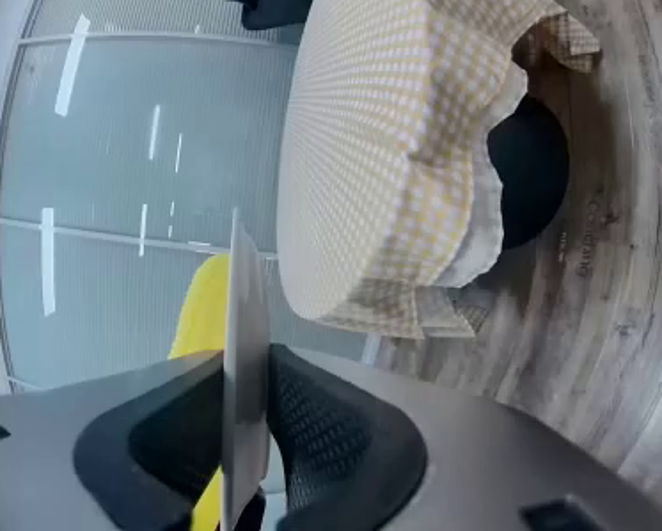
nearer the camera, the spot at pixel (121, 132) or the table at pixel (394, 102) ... the table at pixel (394, 102)
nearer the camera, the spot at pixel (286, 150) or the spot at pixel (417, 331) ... the spot at pixel (417, 331)
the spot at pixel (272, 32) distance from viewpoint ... 103.5 cm
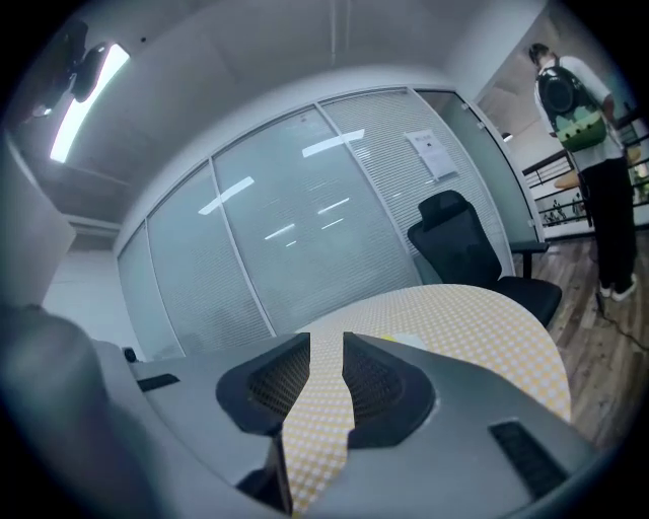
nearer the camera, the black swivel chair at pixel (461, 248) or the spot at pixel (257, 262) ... the black swivel chair at pixel (461, 248)
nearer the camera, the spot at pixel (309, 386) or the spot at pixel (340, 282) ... the spot at pixel (309, 386)
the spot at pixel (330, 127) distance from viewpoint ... 101.7 cm
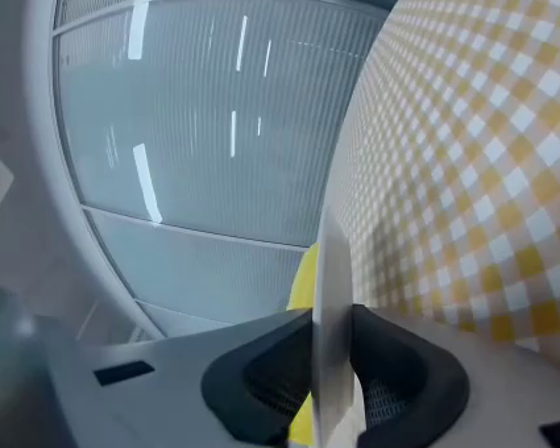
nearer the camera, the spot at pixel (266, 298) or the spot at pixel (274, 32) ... the spot at pixel (274, 32)
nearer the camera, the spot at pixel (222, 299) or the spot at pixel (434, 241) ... the spot at pixel (434, 241)
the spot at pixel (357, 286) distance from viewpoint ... 22.4 cm
